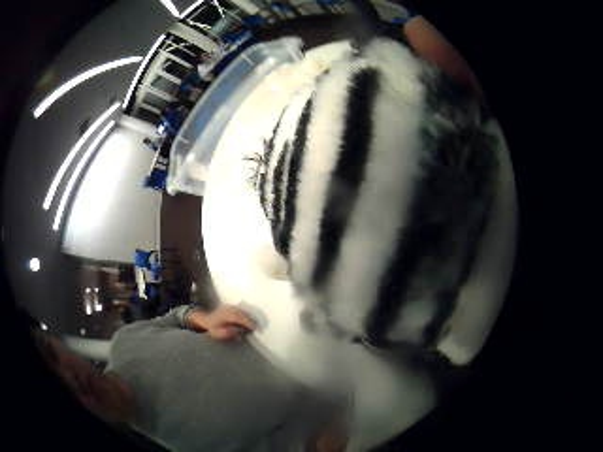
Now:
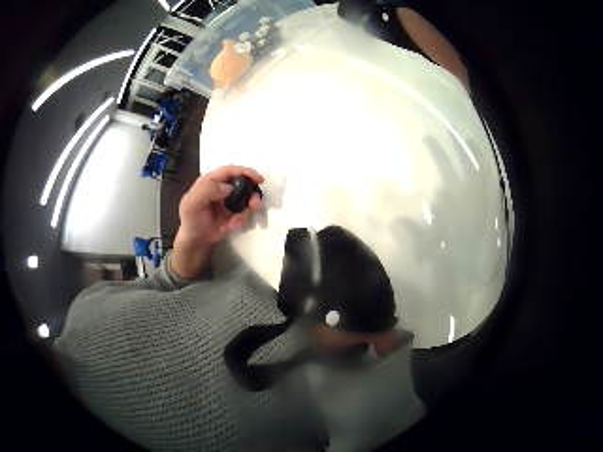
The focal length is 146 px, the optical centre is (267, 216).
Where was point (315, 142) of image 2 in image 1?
[278, 285]
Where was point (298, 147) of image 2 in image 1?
[268, 283]
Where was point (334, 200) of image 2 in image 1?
[281, 321]
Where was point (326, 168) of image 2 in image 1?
[280, 304]
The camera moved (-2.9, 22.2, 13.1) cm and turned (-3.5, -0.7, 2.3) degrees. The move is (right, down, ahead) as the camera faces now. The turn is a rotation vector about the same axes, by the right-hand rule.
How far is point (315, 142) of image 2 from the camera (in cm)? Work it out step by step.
Match in image 1: (278, 285)
Lens distortion: too large to triangulate
Depth by eye: about 16.7 cm
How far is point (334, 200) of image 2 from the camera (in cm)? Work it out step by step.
Match in image 1: (281, 321)
Lens distortion: too large to triangulate
Depth by eye: about 14.7 cm
